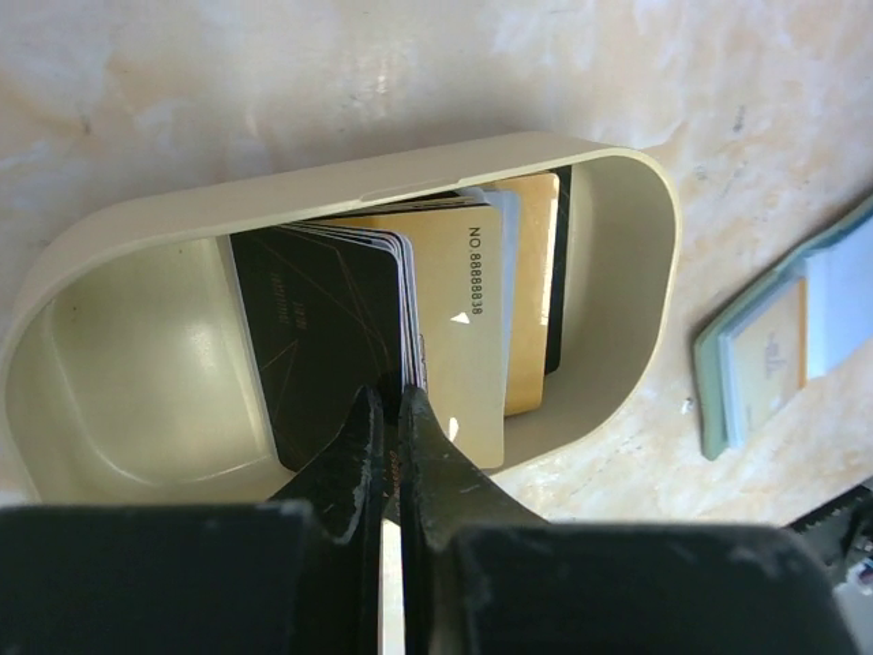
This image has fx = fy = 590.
Prompt: Of the black card @ <332, 328> and the number @ <476, 273>, how many sit further right in the photo than the number @ <476, 273>: one or none?
Response: none

Prompt: Pick the item nearer the photo's right edge: the number @ <476, 273> or the black card @ <332, 328>?
Response: the number

